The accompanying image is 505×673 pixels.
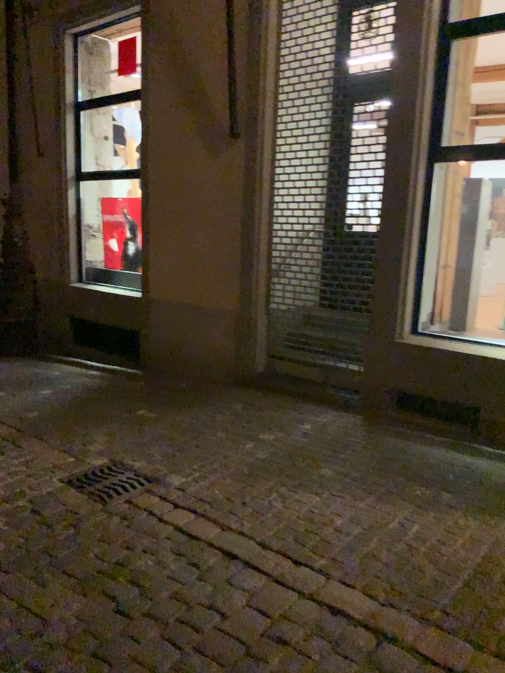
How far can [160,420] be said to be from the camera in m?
4.36

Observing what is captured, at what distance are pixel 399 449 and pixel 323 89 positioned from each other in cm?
299

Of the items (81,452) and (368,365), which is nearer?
(81,452)

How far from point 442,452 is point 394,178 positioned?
2.00m

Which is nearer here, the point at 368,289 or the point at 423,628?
the point at 423,628

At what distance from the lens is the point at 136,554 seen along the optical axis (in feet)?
8.42

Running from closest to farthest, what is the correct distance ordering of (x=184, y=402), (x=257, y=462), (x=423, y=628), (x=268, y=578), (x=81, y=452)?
(x=423, y=628)
(x=268, y=578)
(x=257, y=462)
(x=81, y=452)
(x=184, y=402)

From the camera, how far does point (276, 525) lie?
2803 mm

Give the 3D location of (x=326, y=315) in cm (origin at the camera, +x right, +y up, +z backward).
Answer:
(66, 12, -491)

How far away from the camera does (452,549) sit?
2564 millimetres

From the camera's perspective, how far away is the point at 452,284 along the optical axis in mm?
4191

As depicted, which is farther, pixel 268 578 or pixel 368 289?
pixel 368 289

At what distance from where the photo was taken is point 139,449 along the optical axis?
383 cm

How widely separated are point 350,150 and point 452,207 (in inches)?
38.8

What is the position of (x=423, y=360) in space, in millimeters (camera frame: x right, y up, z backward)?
(1281, -231, -4145)

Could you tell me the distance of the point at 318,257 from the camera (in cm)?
488

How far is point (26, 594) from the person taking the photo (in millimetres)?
2250

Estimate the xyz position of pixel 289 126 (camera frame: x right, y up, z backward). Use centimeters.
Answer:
(33, 178, -489)

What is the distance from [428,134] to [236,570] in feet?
10.9

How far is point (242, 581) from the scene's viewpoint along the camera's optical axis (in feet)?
7.79

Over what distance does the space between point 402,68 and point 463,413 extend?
2.54 meters

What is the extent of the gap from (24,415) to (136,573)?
8.35 ft

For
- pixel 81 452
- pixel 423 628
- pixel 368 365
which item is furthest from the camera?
pixel 368 365
